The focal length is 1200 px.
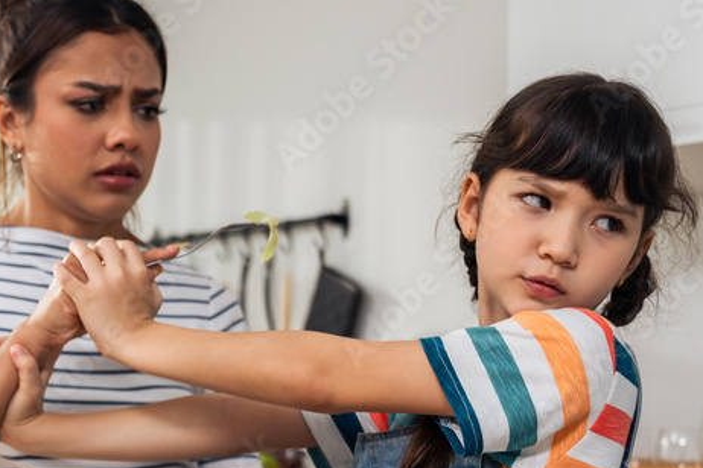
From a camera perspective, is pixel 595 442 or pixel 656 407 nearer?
pixel 595 442

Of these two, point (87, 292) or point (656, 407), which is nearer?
point (87, 292)

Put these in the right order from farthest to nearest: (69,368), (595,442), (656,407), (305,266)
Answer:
1. (305,266)
2. (656,407)
3. (69,368)
4. (595,442)

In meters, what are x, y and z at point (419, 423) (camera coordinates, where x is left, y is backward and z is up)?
(-0.05, -0.94, -0.15)

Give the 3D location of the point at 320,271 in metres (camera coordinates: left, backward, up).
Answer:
(0.08, -2.89, -0.09)

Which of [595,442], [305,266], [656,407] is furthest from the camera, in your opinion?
[305,266]

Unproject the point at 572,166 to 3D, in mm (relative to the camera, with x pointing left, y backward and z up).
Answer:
(-173, -972, 52)

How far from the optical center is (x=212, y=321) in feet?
4.14

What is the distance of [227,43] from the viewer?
3311mm

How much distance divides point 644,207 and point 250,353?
35 centimetres

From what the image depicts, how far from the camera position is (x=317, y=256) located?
2.94m

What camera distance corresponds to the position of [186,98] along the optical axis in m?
3.42

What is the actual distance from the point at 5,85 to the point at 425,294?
1561mm

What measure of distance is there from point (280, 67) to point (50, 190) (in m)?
1.97

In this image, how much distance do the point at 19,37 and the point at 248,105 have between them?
6.53 feet

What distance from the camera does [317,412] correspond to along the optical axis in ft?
3.20

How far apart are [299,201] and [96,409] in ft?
6.21

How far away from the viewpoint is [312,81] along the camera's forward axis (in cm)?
305

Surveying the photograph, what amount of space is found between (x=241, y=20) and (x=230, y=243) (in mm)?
613

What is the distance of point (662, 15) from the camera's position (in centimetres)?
207

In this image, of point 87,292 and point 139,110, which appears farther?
point 139,110

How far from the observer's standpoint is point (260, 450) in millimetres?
1068

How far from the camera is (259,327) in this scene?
2.96m
